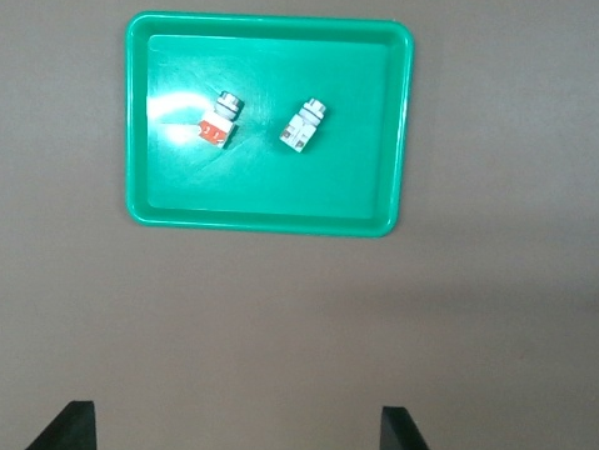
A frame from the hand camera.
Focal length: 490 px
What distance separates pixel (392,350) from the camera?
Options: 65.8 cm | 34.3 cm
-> 65.8 cm
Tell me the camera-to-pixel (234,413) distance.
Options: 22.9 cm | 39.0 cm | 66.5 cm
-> 66.5 cm
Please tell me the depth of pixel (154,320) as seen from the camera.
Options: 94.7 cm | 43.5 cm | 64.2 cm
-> 64.2 cm
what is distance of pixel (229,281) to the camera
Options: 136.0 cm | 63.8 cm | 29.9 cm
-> 63.8 cm
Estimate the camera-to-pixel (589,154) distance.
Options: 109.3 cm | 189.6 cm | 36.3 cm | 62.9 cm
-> 62.9 cm
